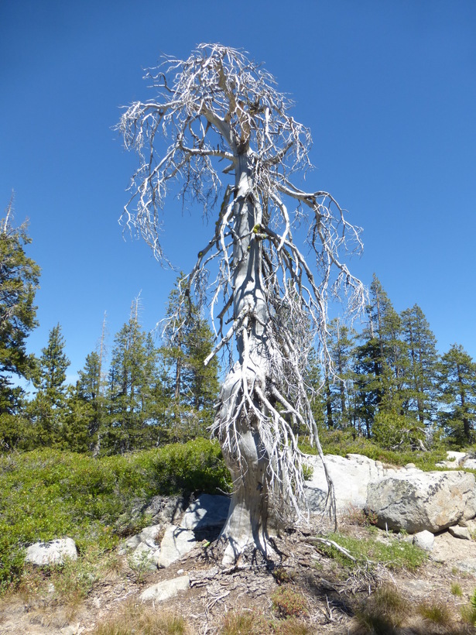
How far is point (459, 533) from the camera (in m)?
6.180
